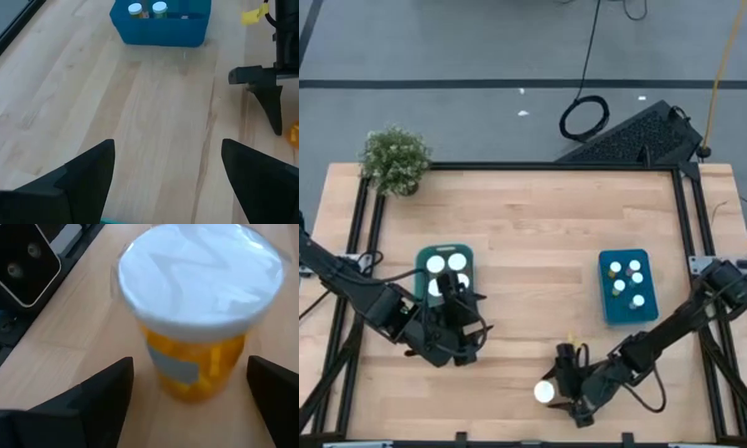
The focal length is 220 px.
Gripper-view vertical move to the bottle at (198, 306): up
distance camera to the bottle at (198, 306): 5.2cm
